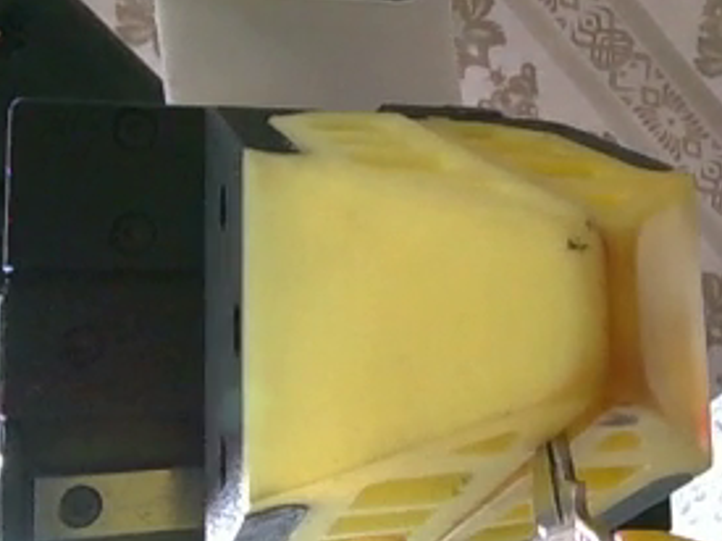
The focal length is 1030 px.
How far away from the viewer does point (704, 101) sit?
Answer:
667 mm
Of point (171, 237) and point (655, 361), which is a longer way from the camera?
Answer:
point (171, 237)
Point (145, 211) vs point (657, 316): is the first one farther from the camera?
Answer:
yes
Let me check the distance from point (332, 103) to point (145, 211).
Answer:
36 mm
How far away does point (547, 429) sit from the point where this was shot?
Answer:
88 mm
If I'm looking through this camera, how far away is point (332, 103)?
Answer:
170 mm
